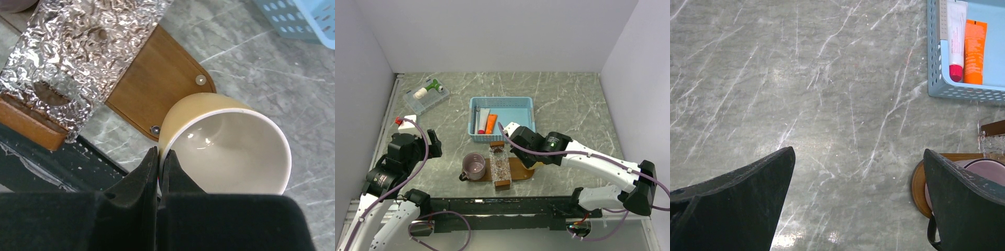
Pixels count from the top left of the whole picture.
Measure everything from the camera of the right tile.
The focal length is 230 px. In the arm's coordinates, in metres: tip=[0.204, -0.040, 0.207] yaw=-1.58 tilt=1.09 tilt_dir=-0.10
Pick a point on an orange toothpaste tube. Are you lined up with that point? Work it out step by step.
Orange toothpaste tube: at (975, 52)
Spot straight below the gripper: (839, 162)
Error right in the picture ≈ 0.219 m
Error up in the picture ≈ 0.187 m
Picture right, in the arm's axes = (cos(yaw), sin(yaw)) = (cos(-1.58), sin(-1.58)) = (-0.009, -1.000)
Picture up, in the arm's axes = (-sin(yaw), cos(yaw)) = (1.000, -0.009)
Move = error right · picture right + error up · picture up = 0.219 · (-0.009, -1.000) + 0.187 · (1.000, -0.009) = (0.185, -0.221) m
New position = tip + move = (0.204, -0.040) + (0.185, -0.221) = (0.389, -0.261) m
Length of the move = √(0.185² + (-0.221)²) = 0.288 m
Lined up (within 0.02 m)? 0.288 ≥ 0.02, so no
